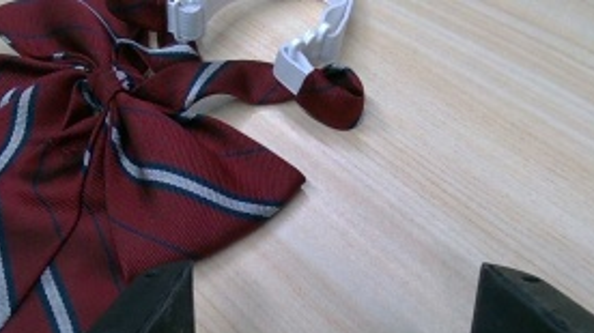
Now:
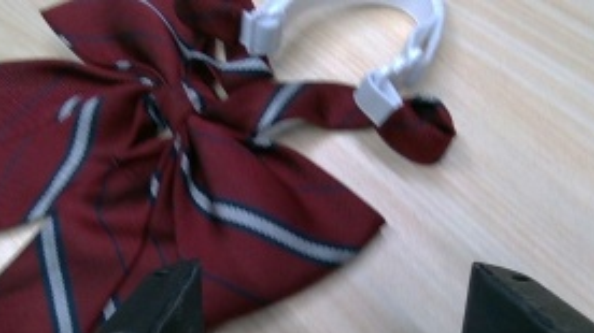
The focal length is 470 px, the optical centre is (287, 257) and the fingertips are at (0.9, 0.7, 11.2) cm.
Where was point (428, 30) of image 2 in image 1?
[340, 12]
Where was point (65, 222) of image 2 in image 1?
[3, 199]
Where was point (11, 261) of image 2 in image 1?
out of view
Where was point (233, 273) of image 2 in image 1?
[162, 232]
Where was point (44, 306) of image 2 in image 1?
out of view
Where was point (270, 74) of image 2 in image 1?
[196, 57]
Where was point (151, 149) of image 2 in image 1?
[84, 127]
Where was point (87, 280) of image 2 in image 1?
[23, 249]
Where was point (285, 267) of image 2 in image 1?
[212, 223]
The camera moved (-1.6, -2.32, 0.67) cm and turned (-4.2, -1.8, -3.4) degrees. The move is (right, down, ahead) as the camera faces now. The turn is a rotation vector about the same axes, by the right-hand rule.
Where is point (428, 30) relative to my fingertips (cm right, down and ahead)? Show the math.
Match in image 1: (340, 12)
Lens distortion: small
With the camera's turn undone = (340, 12) rotated by (4.2, 1.8, 3.4) degrees = (374, -31)
Disparity in y = -31 − 30 = -61 px
Pixels from centre = -31 − 257 = -288 px
Depth = (focal length × move down − pixels from centre × move ahead) / disparity = (470 × (-2.32) − (-288) × 0.67) / (-61) = (-1090.4 − (-192.96)) / (-61) = -897.44 / (-61) = 14.7 cm
Right of the camera = (x − centre x) × depth / focal length = (428 − 287) × 14.7 / 470 = 4.4 cm
Down from the camera = (y − centre y) × depth / focal length = (30 − 257) × 14.7 / 470 = -7.1 cm
Offset = (right, down, depth) − fingertips = (4.4, -7.1, 14.7) − (0.9, 0.7, 11.2) = (3.5, -7.8, 3.5) cm
Between the fingers? no
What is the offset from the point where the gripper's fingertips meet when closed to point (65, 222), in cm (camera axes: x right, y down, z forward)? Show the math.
Match in image 1: (3, 199)
Lens distortion: small
With the camera's turn undone = (3, 199) rotated by (4.2, 1.8, 3.4) degrees = (24, 149)
Disparity in y = 149 − 222 = -73 px
Pixels from centre = 149 − 257 = -108 px
Depth = (focal length × move down − pixels from centre × move ahead) / disparity = (470 × (-2.32) − (-108) × 0.67) / (-73) = (-1090.4 − (-72.36)) / (-73) = -1018.04 / (-73) = 13.9 cm
Right of the camera = (x − centre x) × depth / focal length = (65 − 287) × 13.9 / 470 = -6.6 cm
Down from the camera = (y − centre y) × depth / focal length = (222 − 257) × 13.9 / 470 = -1.0 cm
Offset = (right, down, depth) − fingertips = (-6.6, -1.0, 13.9) − (0.9, 0.7, 11.2) = (-7.5, -1.7, 2.7) cm
Between the fingers? no
